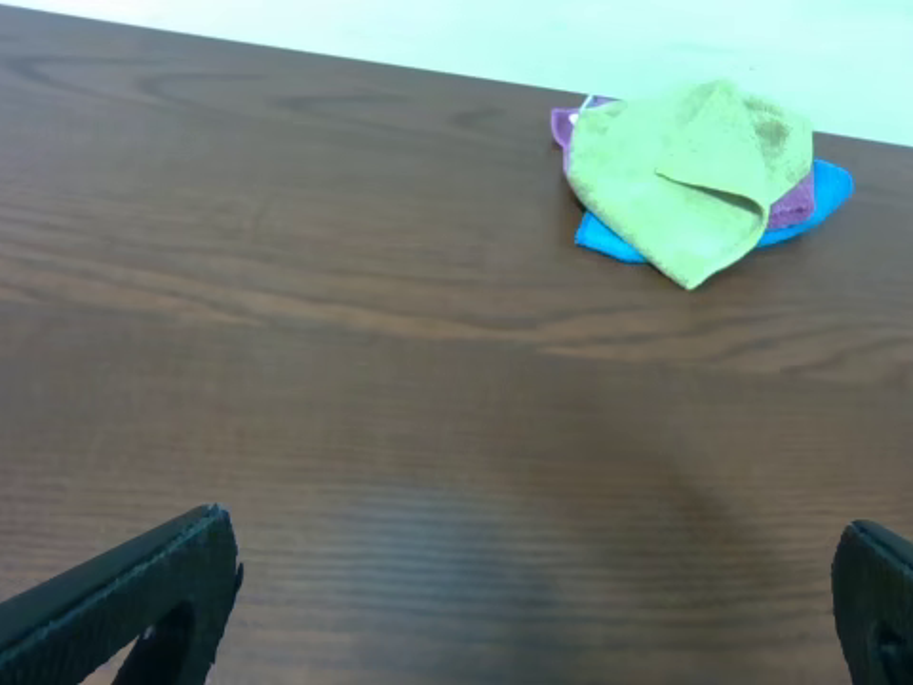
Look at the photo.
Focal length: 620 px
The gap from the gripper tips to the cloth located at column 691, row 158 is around 36 cm.
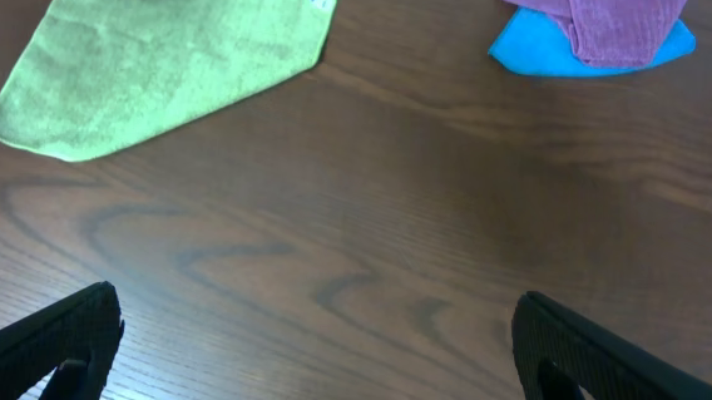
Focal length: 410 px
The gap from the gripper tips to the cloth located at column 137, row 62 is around 42 cm.
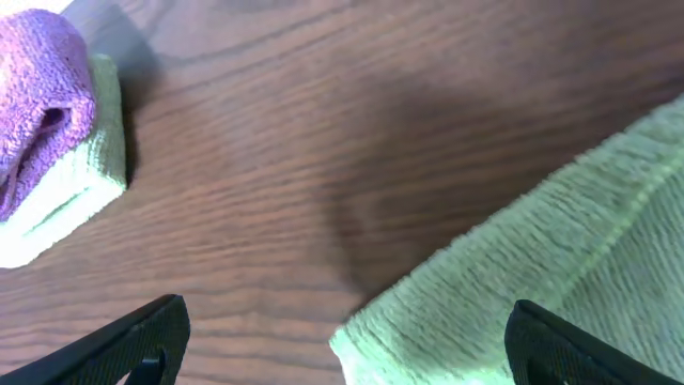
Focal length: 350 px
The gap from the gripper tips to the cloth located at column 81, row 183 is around 20 cm.
